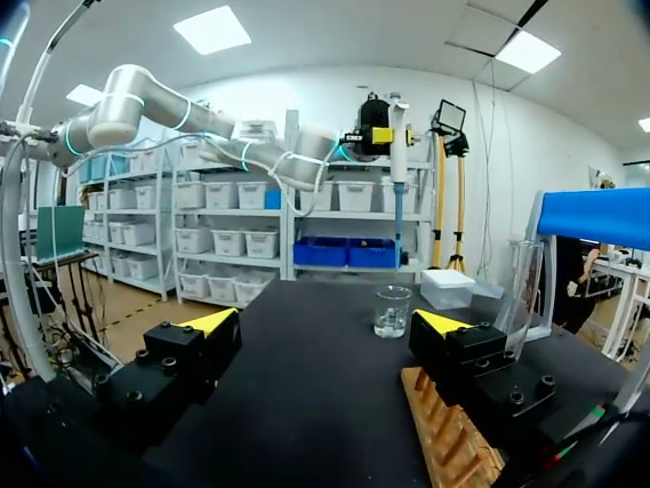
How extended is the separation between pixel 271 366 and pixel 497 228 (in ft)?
9.092

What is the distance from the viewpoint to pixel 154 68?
1.711 m

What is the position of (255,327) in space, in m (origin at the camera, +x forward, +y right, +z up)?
(0.428, -0.132, -0.160)

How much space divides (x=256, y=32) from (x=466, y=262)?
10.317ft

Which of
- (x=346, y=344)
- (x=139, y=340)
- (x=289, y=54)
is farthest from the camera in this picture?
(x=289, y=54)

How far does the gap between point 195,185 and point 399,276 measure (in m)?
2.038

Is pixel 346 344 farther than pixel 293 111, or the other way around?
pixel 293 111

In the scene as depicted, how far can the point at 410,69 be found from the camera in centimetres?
206.3

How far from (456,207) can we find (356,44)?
1.948m

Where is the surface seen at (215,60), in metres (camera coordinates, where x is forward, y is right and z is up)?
(1.872, -1.226, 1.999)

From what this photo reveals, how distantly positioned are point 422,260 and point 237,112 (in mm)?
2505

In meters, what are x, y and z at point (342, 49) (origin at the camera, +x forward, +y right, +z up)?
(1.847, 0.171, 1.949)

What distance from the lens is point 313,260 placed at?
6.197 ft

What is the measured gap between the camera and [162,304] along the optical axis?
2015mm

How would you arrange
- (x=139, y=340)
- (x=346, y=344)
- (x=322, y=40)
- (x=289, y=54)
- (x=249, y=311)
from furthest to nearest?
1. (x=289, y=54)
2. (x=322, y=40)
3. (x=139, y=340)
4. (x=249, y=311)
5. (x=346, y=344)

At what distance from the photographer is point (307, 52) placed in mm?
1899

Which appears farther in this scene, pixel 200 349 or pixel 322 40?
pixel 322 40

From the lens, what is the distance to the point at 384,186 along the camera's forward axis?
1760mm

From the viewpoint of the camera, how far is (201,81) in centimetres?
227.8

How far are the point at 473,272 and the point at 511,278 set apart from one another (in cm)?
59.2

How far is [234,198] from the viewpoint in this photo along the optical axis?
79.80 inches

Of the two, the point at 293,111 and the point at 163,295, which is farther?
the point at 163,295

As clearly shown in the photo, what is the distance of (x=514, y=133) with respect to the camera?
6.630 ft
